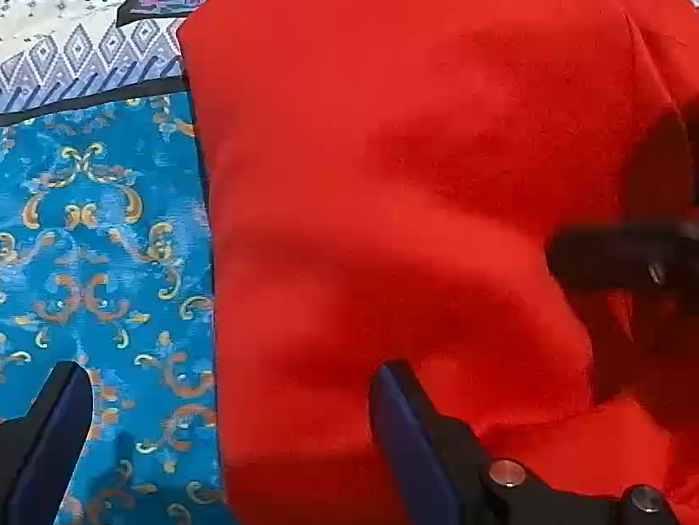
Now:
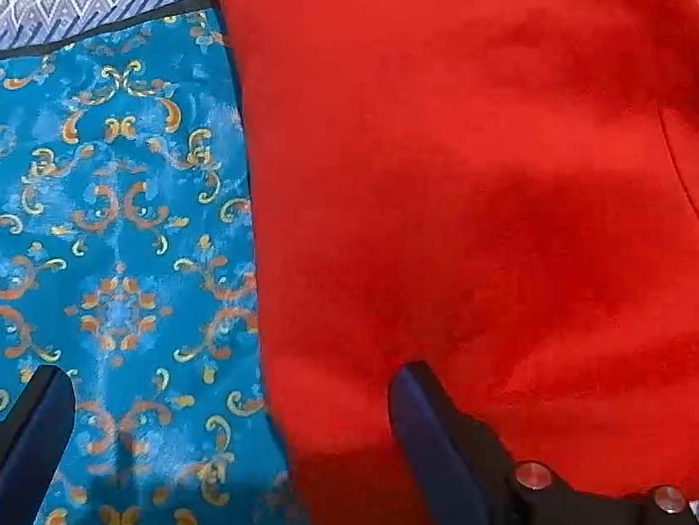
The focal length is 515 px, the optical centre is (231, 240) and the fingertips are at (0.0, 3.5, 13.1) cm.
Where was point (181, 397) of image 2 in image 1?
[144, 485]
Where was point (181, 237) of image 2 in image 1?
[141, 332]
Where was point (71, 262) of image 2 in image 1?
[35, 354]
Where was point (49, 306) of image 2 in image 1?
[15, 399]
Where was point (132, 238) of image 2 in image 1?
[94, 330]
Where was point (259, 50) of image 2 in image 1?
[227, 143]
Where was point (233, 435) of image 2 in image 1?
[193, 521]
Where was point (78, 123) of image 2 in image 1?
[38, 207]
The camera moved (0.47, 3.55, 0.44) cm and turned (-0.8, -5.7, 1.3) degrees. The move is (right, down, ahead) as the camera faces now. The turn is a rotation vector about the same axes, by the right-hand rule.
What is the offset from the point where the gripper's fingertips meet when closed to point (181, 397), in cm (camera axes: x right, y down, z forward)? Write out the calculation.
Same point in image 1: (144, 485)
Lens distortion: too large to triangulate
Depth ≈ 17.7 cm
Right of the camera ≈ -1.8 cm
Down from the camera ≈ 5.6 cm
Offset = (right, down, depth) - fingertips = (-1.8, 5.6, 17.7) - (0.0, 3.5, 13.1) = (-1.8, 2.1, 4.6) cm
If I closed now, would that point be between the fingertips? no
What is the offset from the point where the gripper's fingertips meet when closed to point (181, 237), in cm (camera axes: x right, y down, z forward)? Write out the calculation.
Same point in image 1: (141, 332)
Lens distortion: small
With the camera's turn undone = (141, 332) rotated by (0.8, 5.7, -1.3) degrees = (195, 325)
Disparity in y = 325 - 237 = 88 px
Pixels from centre = 325 - 240 = 85 px
Depth = (focal length · move down - pixels from centre · move ahead) / disparity = (515 · 3.55 - 85 · 0.44) / 88 = (1828.25 - 37.4) / 88 = 1790.85 / 88 = 20.4 cm
Right of the camera = (x - centre x) · depth / focal length = (181 - 231) · 20.4 / 515 = -2.0 cm
Down from the camera = (y - centre y) · depth / focal length = (237 - 240) · 20.4 / 515 = -0.1 cm
Offset = (right, down, depth) - fingertips = (-2.0, -0.1, 20.4) - (0.0, 3.5, 13.1) = (-2.0, -3.6, 7.3) cm
If I closed now, would that point be between the fingertips? no
